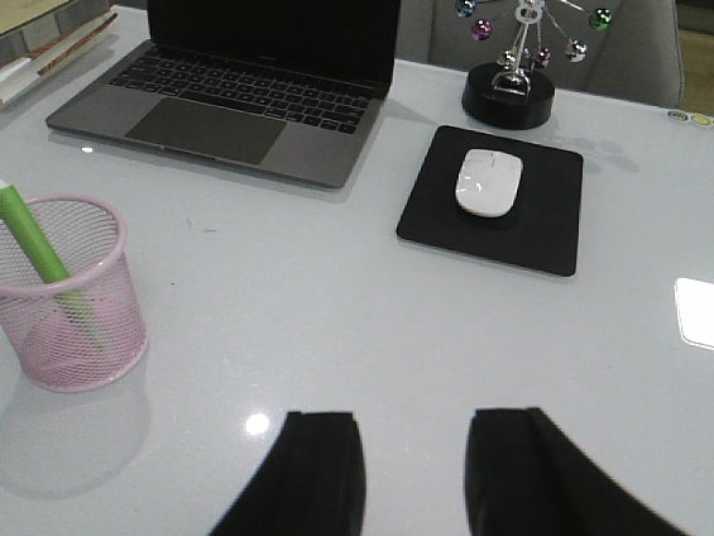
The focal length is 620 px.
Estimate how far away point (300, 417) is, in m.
0.110
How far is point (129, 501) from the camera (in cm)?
36.8
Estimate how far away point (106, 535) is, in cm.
35.3
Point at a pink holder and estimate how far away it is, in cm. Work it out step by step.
Position in the image: (73, 329)
Edge pixels: (47, 196), (85, 389)
Size in pixels = √((85 − 47)² + (389 − 196)²) = 197 px
Actual size ≈ 12.8 cm
Distance = focal length × actual size ÷ size in pixels = 620 × 12.8 ÷ 197 = 40.3 cm
